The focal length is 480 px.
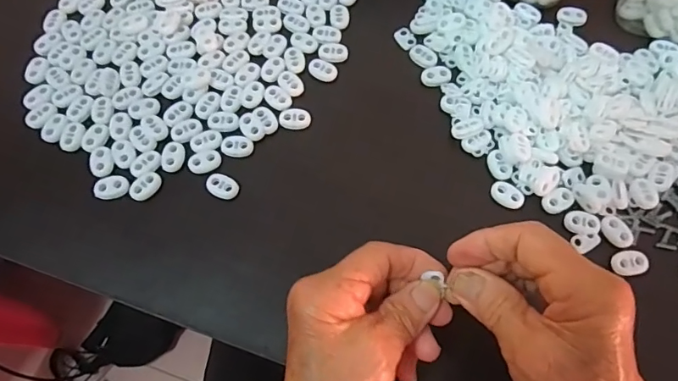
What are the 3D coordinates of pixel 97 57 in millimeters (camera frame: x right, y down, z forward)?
(-186, -102, 369)

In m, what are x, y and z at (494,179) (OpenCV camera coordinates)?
(0.108, -0.008, 0.333)

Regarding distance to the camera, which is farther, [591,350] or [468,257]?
[468,257]

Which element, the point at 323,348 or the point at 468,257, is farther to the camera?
the point at 468,257

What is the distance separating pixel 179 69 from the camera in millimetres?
364

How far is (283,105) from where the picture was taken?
35.2 centimetres

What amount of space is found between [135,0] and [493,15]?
28.5 centimetres

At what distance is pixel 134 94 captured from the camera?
0.356 metres

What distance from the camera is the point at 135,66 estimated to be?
0.366 m

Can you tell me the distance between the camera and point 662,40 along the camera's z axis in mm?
377

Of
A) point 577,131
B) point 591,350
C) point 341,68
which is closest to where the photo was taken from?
point 591,350

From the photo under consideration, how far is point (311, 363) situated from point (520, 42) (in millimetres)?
272

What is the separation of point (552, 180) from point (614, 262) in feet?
0.209

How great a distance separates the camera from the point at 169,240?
0.318 meters

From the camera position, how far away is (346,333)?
0.716 ft

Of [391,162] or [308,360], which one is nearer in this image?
[308,360]

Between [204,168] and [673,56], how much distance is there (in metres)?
0.360

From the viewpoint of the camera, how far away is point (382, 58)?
0.374 meters

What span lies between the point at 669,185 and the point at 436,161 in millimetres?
156

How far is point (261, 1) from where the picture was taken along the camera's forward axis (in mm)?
391

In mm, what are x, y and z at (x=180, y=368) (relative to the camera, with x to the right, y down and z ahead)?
(-333, 376, 1011)

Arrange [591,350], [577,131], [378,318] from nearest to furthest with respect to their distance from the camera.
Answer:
[591,350] < [378,318] < [577,131]

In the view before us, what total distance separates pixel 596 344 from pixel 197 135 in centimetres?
27.3
